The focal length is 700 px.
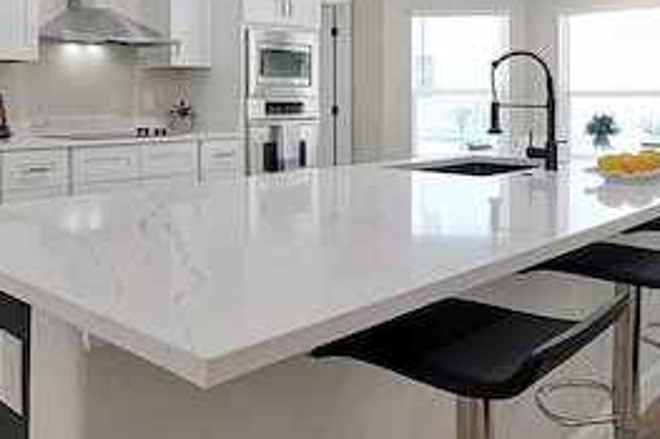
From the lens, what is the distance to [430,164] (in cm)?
339

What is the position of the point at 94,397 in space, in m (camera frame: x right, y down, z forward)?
(-0.35, 0.25, 1.03)

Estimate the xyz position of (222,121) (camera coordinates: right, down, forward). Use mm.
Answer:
(-779, -706, 4853)

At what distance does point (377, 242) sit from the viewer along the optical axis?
1310mm

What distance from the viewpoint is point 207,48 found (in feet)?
15.8

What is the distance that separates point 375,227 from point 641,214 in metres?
0.69

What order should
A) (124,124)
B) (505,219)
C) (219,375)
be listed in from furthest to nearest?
1. (124,124)
2. (505,219)
3. (219,375)

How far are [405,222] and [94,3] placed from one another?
3.38 meters

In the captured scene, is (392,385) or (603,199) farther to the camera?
(603,199)

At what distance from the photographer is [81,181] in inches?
148

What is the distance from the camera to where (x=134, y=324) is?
2.59 feet

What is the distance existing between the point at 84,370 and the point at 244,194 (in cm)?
99

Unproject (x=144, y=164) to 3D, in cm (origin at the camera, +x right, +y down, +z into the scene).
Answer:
(-113, -34, 410)

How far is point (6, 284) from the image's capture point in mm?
972

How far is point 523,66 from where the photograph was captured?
6.74 metres

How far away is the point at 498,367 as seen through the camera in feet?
3.83

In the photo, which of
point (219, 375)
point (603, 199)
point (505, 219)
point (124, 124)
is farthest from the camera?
point (124, 124)

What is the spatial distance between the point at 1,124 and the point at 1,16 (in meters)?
0.64

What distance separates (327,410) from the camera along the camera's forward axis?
1.48 meters

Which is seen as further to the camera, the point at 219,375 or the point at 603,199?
the point at 603,199

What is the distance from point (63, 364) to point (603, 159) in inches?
79.4

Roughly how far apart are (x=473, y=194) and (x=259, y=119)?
3.04 meters
